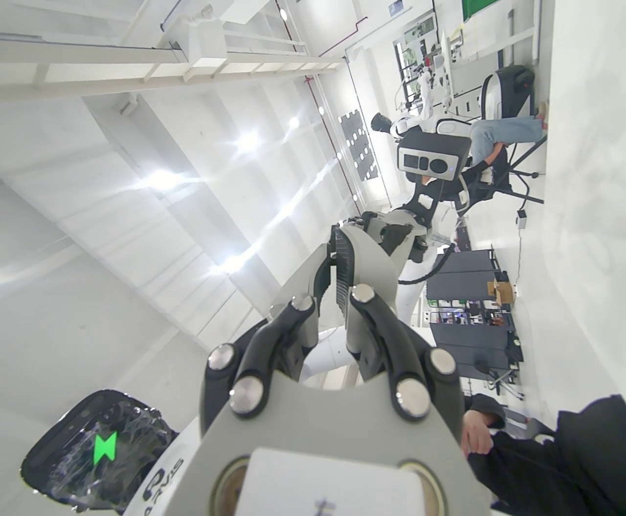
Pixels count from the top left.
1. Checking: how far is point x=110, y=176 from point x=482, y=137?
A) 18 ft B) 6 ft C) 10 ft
A) 18 ft
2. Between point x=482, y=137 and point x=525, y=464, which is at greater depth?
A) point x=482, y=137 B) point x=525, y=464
A) point x=482, y=137
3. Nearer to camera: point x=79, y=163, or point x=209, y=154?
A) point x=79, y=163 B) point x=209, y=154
A) point x=79, y=163
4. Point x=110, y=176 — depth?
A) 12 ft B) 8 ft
A) 12 ft
